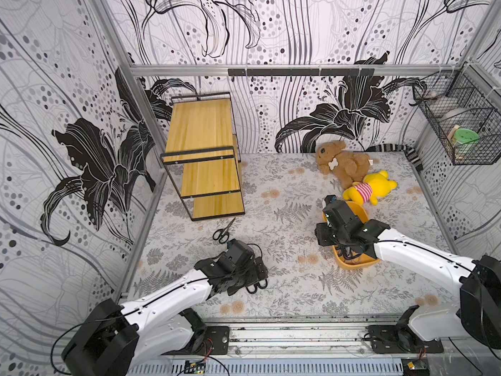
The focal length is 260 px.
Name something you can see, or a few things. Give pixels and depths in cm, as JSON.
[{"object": "striped plush tail", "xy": [412, 156], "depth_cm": 123.3}, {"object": "brown teddy bear", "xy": [349, 168], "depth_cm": 103.4}, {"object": "wooden two-tier shelf", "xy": [205, 169], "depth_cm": 94.9}, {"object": "green lidded container", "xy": [463, 135], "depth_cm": 80.9}]
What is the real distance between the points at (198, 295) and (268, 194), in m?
0.583
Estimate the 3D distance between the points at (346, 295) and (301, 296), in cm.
14.3
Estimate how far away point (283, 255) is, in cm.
92.3
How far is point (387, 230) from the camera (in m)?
0.593
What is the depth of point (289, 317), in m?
0.817
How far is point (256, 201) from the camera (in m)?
1.067
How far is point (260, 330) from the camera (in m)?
0.779
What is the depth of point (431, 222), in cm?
100.5
